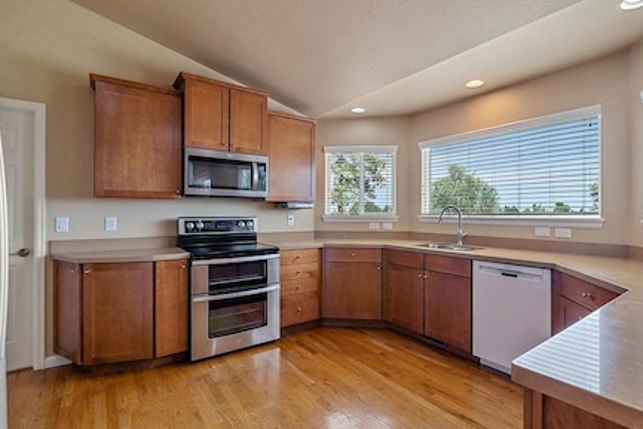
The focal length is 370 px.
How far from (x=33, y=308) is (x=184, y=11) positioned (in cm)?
255

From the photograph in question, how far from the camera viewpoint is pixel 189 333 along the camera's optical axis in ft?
10.3

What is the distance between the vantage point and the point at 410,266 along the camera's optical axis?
3407mm

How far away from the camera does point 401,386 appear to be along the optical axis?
8.23ft

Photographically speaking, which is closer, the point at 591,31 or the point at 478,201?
the point at 591,31

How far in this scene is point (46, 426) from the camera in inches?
92.2

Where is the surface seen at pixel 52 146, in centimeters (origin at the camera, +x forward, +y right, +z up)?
(325, -206, 54)

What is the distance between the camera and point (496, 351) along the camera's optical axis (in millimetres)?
2587

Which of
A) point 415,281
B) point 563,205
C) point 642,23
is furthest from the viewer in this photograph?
point 415,281

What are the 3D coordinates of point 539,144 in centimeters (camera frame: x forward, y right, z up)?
(298, 194, 61)

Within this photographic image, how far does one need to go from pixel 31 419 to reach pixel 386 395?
6.85 feet

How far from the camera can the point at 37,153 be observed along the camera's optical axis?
10.4ft

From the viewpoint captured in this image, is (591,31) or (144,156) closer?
(591,31)

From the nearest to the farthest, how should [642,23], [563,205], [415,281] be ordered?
[642,23], [563,205], [415,281]

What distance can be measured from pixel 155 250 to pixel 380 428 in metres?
2.31

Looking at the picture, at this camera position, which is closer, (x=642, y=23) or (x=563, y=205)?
(x=642, y=23)

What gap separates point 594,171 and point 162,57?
154 inches

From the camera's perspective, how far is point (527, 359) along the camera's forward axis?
2.58ft

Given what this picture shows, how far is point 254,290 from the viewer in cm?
338

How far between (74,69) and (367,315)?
11.0 ft

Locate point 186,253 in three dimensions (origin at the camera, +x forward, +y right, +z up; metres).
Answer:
(3.16, -1.04, -0.31)

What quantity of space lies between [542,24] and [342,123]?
2.64 meters

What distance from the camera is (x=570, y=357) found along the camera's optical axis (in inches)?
30.7
